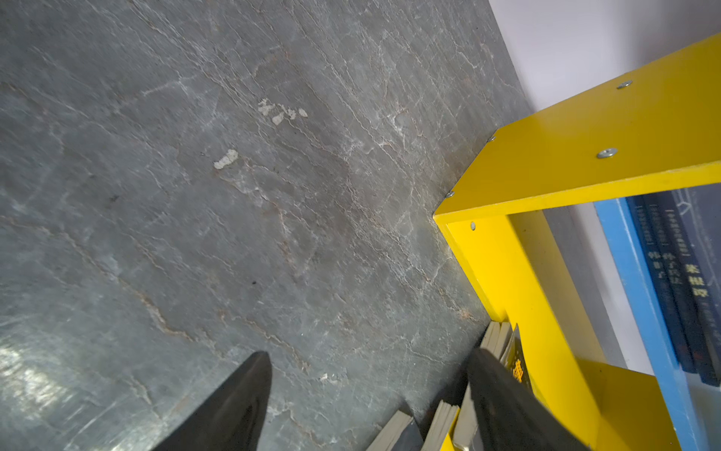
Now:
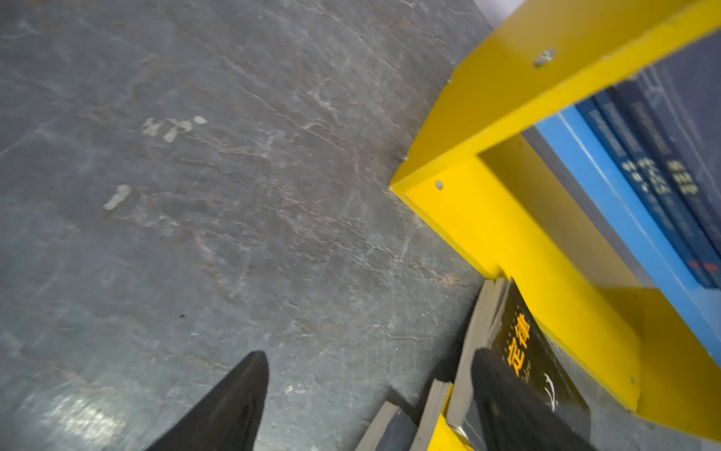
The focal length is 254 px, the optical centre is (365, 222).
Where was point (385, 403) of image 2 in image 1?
[398, 412]
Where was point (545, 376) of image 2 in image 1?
hidden
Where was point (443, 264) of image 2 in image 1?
[461, 297]
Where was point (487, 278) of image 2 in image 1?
[494, 320]
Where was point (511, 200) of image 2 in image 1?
[522, 256]
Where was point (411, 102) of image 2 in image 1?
[460, 148]
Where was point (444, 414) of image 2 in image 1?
[450, 435]
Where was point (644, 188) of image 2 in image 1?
[660, 276]
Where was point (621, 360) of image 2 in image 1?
[583, 425]
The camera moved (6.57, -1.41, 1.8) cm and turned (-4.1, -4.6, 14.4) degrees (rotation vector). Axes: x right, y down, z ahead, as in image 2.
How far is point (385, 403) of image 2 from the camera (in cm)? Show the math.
In image 1: (398, 412)
Lens distortion: small, but non-square pixels can throw off triangulation
Depth: about 20.9 cm
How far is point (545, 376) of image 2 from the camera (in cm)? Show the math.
In image 1: hidden, so can't triangulate
Depth: about 27.1 cm
